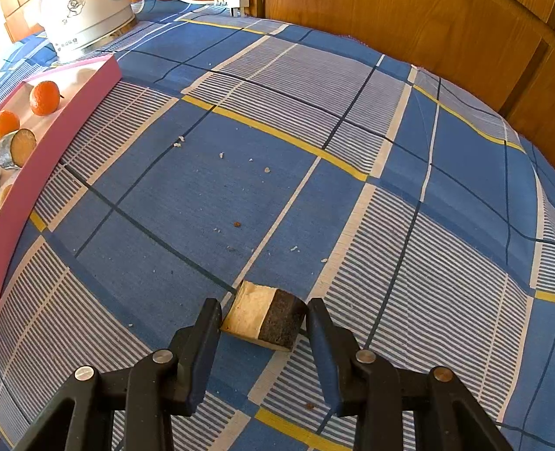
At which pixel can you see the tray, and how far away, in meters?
(51, 156), 0.152 meters

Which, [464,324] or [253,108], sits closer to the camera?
[464,324]

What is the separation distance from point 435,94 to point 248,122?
0.213 metres

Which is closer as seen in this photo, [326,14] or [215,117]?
[215,117]

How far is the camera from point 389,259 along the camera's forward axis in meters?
0.150

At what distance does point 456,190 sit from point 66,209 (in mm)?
293

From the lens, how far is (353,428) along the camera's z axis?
10.3cm

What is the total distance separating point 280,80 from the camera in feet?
0.724

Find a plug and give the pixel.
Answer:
(231,2)

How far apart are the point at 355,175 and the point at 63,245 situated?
7.99 inches

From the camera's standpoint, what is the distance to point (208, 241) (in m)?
0.148

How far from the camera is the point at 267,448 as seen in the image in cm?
9.7

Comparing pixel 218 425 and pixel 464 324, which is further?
pixel 464 324

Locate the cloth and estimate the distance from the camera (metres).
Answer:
[356,125], 0.198 metres

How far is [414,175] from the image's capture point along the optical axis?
17.9 centimetres

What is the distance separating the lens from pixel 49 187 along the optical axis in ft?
0.507

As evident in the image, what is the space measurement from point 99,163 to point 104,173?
0.013m

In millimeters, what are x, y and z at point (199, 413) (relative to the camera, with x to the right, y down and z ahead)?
(-37, 92, 103)

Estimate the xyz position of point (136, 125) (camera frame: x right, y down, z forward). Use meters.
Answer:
(-0.114, -0.083, 0.187)

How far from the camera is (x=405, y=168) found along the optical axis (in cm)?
18.2
